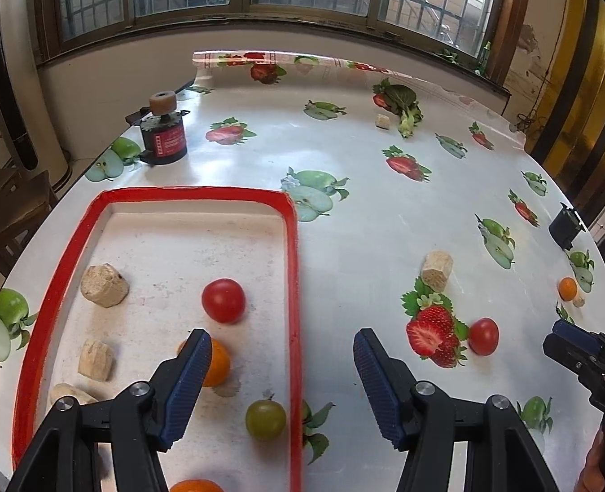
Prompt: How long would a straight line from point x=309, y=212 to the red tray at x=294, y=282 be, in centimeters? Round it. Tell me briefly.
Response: About 11 cm.

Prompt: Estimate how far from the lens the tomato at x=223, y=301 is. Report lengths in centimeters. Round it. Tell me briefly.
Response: Approximately 18 cm.

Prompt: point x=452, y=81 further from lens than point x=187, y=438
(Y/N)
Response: Y

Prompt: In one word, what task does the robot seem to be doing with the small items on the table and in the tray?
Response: sorting

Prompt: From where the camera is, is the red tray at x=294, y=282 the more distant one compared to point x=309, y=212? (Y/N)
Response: N

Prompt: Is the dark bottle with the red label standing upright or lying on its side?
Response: standing upright

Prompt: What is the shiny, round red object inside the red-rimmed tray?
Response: a red tomato

